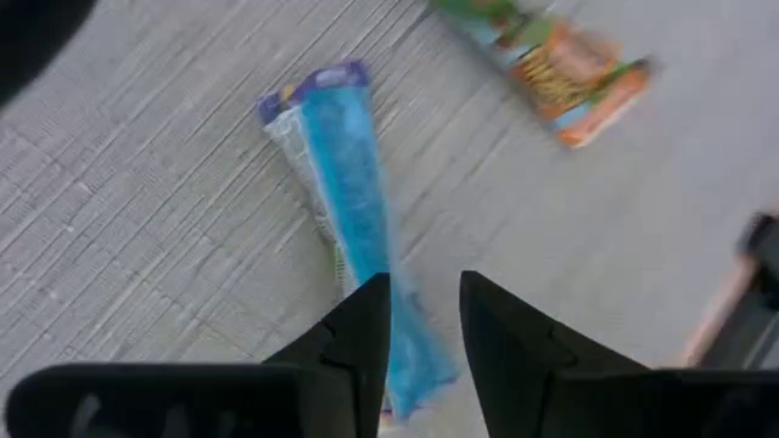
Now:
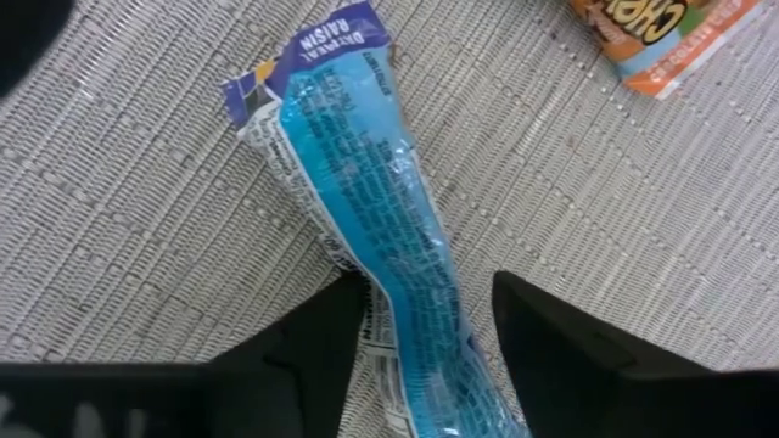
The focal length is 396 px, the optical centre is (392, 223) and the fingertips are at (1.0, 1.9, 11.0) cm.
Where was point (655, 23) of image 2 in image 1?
[567, 98]
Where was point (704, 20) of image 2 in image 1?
[602, 100]
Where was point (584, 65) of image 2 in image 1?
[524, 120]
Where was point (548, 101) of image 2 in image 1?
[498, 142]
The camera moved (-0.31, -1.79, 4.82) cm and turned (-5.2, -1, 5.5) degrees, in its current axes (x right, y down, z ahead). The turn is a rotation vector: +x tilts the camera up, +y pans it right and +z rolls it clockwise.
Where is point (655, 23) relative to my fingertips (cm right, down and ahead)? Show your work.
Same point in image 1: (567, 98)
Lens distortion: small
With the camera's turn undone = (567, 98) rotated by (5.2, 1, -5.5) degrees = (567, 39)
Shift in x = 567 - 655 = -88 px
Pixels from centre = 567 - 392 = 175 px
Depth = (focal length · move right - pixels from centre · move ahead) / shift = (396 · (-0.31) - 175 · 4.82) / (-88) = (-122.76 - 843.5) / (-88) = -966.26 / (-88) = 11.0 cm
Right of the camera = (x - centre x) · depth / focal length = (655 - 392) · 11.0 / 396 = 7.3 cm
Down from the camera = (y - centre y) · depth / focal length = (23 - 223) · 11.0 / 396 = -5.6 cm
From the fingertips = (right, down, depth) - fingertips = (7.3, -5.6, 11.0) - (1.0, 1.9, 11.0) = (6.3, -7.5, 0.0) cm
If I closed now, would that point be between the fingertips? no
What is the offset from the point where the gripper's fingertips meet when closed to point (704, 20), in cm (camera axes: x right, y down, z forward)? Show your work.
Same point in image 1: (602, 100)
Lens distortion: small
With the camera's turn undone = (602, 100) rotated by (5.2, 1, -5.5) degrees = (604, 37)
Shift in x = 604 - 704 = -100 px
Pixels from centre = 604 - 392 = 212 px
Depth = (focal length · move right - pixels from centre · move ahead) / shift = (396 · (-0.31) - 212 · 4.82) / (-100) = (-122.76 - 1021.84) / (-100) = -1144.6 / (-100) = 11.4 cm
Right of the camera = (x - centre x) · depth / focal length = (704 - 392) · 11.4 / 396 = 9.0 cm
Down from the camera = (y - centre y) · depth / focal length = (20 - 223) · 11.4 / 396 = -5.8 cm
From the fingertips = (right, down, depth) - fingertips = (9.0, -5.8, 11.4) - (1.0, 1.9, 11.0) = (8.0, -7.7, 0.4) cm
If I closed now, would that point be between the fingertips? no
